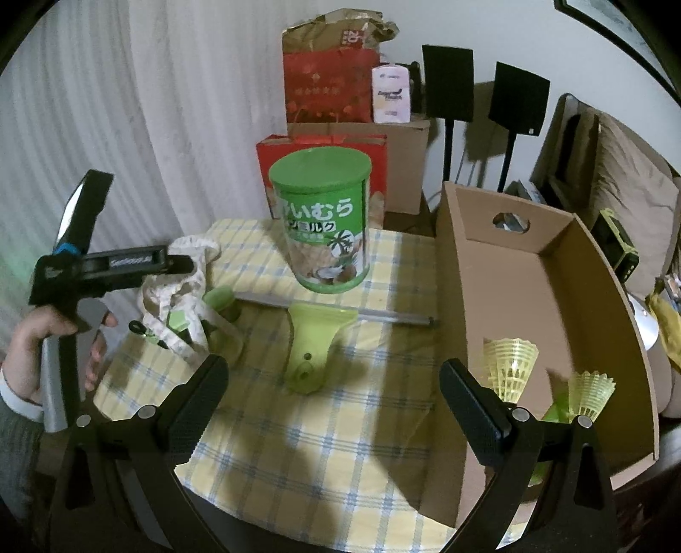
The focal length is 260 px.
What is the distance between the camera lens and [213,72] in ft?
1.07

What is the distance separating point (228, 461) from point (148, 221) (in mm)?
414

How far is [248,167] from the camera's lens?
503 mm

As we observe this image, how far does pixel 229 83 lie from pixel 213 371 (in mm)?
518

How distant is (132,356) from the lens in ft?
0.86

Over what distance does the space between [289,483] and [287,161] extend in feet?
1.01

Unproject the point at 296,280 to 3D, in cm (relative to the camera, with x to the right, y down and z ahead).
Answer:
(-4.8, -0.2, 33.3)

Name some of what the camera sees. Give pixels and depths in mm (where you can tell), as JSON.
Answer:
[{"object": "green squeegee", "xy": [317, 340], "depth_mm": 246}, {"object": "green-lidded can", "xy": [325, 230], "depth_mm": 246}, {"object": "sofa", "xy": [629, 200]}, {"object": "cardboard box", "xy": [548, 298], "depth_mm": 273}]

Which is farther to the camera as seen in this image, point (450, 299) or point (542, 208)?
point (542, 208)

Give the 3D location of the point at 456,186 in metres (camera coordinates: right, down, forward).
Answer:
(0.163, -0.128, 0.305)

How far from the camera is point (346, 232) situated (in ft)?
0.83

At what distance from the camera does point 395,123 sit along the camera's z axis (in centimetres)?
56.6

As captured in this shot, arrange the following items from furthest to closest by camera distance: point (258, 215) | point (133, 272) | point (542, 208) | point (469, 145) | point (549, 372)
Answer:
point (469, 145) → point (258, 215) → point (542, 208) → point (549, 372) → point (133, 272)

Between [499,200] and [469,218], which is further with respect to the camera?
[469,218]

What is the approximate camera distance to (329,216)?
234mm

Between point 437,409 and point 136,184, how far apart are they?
0.52 m

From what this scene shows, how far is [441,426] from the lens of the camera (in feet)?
0.56

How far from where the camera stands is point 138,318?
0.48 meters
